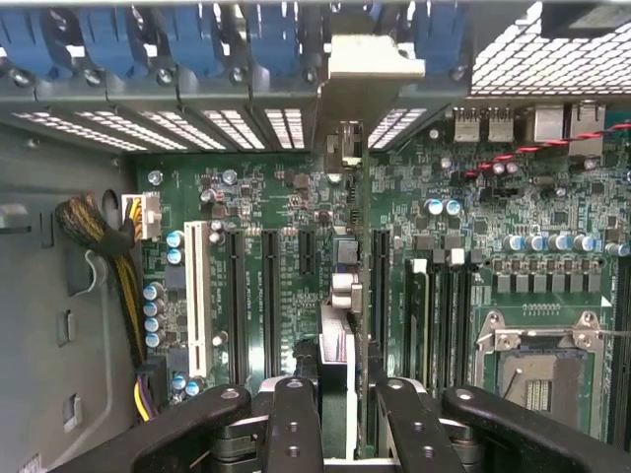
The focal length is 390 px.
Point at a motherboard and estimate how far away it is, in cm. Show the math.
Pixel: (496, 258)
Edges: (142, 255), (618, 285)
Size in pixels = √((618 − 142)² + (285 − 255)²) = 477 px
True size ≈ 27.5 cm
Distance from the camera = focal length × true size / size in pixels = 390 × 27.5 / 477 = 22.5 cm
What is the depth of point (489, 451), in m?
0.097
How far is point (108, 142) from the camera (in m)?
0.175
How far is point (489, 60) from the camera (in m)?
0.136
